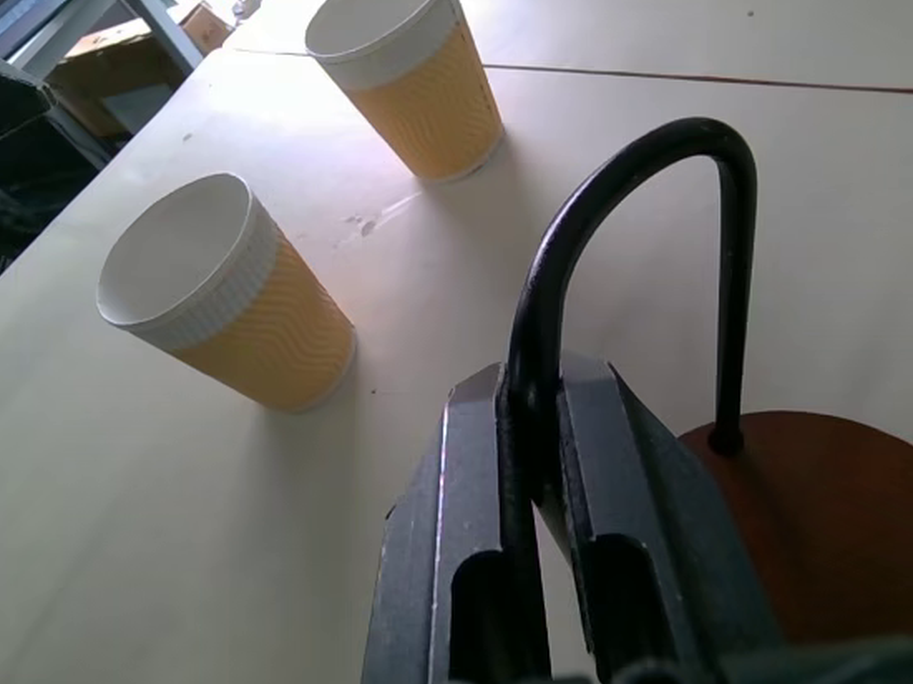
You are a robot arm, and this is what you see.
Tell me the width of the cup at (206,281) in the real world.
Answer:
About 6.0 centimeters
